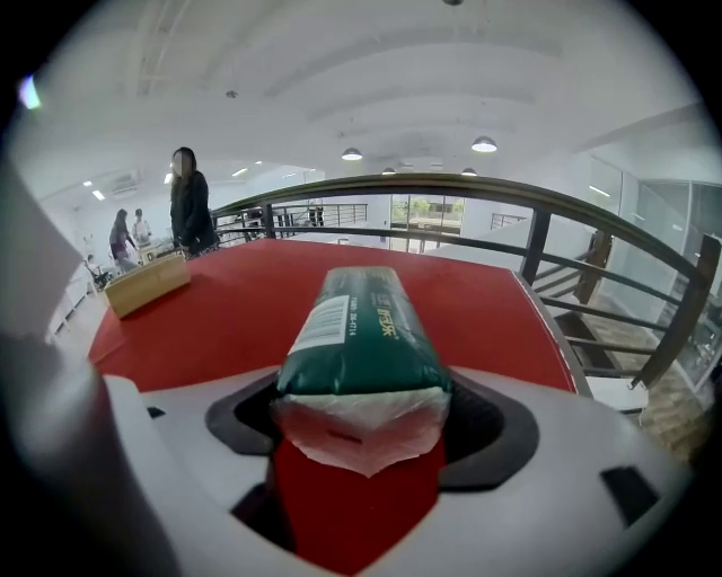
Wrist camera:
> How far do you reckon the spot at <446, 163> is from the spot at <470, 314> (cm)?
About 633.1 cm.
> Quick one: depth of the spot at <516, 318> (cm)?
About 22.6 cm.
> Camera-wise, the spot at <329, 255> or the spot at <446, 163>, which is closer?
The spot at <329, 255>.
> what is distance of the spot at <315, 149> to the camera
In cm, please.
About 446.2 cm.
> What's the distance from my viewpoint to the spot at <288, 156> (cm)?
About 392.5 cm.
